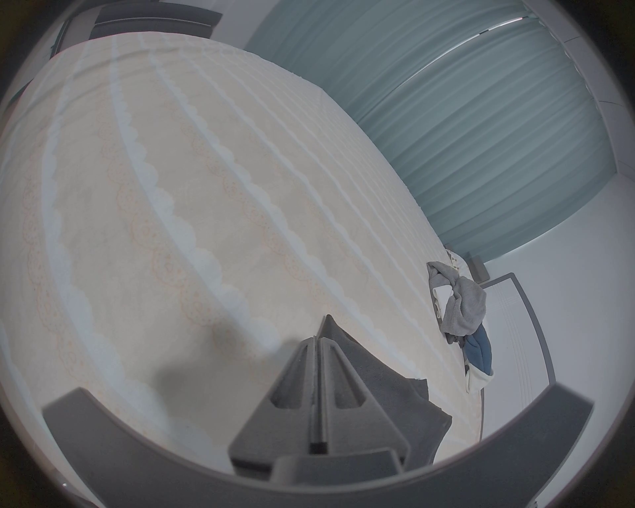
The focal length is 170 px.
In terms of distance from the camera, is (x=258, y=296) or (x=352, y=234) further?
(x=352, y=234)

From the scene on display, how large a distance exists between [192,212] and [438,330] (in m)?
0.484

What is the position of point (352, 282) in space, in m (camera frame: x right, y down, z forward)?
(0.039, 0.031, 0.186)

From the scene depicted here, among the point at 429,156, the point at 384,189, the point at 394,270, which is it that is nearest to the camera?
the point at 394,270

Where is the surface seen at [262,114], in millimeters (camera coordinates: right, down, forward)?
(-86, -221, 218)

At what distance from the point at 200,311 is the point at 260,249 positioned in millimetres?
63

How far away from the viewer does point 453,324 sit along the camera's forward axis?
31.2 centimetres

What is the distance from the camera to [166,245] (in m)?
0.084

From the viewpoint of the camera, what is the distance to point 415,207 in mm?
843

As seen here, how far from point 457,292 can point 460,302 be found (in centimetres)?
4.1

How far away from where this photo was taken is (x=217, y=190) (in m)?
0.124

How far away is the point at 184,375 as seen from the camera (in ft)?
0.208

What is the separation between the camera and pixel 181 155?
0.110m

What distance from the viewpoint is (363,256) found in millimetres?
225

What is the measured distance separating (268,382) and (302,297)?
6.8 centimetres

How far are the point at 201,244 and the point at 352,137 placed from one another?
683 millimetres

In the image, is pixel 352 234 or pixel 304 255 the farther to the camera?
pixel 352 234

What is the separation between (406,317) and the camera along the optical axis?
0.794 ft

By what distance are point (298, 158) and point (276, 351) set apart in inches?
9.29

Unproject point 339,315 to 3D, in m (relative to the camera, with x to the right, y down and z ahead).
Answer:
(0.021, 0.056, 0.154)

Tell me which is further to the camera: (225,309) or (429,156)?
(429,156)

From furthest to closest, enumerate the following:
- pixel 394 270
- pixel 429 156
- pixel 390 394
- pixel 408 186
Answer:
pixel 408 186
pixel 429 156
pixel 394 270
pixel 390 394

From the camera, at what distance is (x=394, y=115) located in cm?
101.2
